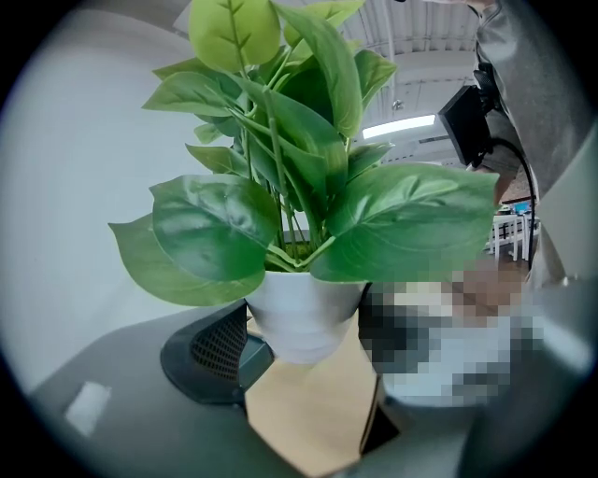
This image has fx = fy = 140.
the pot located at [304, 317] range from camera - 7.3cm.
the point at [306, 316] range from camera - 7.2cm.
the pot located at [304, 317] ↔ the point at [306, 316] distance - 0.2cm.
